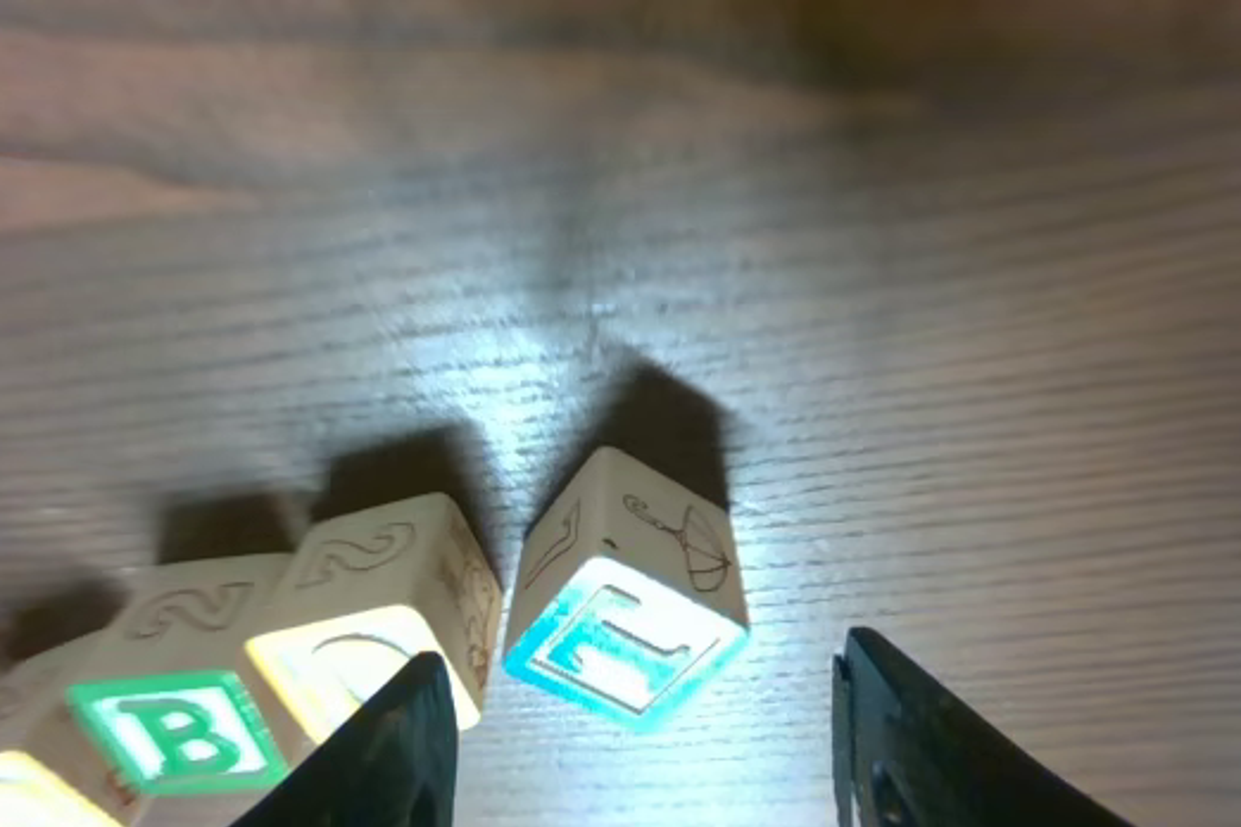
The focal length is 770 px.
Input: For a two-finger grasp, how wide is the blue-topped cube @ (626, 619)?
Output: 0.042 m wide.
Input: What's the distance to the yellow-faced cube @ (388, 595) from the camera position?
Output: Close to 0.122 m.
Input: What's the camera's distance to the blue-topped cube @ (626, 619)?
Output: It's about 0.120 m away.
